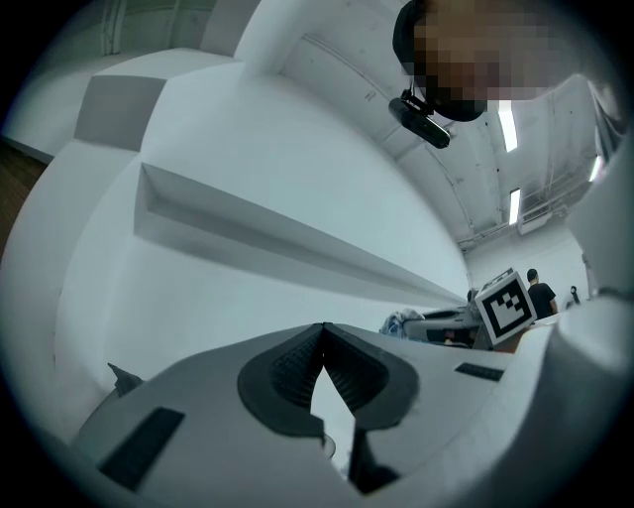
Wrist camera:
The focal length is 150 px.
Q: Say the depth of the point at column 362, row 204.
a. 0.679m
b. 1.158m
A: a
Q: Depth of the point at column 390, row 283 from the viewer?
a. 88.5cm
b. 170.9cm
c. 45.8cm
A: a
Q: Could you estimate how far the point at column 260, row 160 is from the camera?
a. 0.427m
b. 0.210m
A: a
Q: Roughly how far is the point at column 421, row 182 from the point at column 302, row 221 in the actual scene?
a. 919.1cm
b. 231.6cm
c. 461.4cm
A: b
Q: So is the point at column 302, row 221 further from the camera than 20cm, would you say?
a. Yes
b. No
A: a
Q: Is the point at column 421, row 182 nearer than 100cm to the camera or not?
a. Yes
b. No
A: b
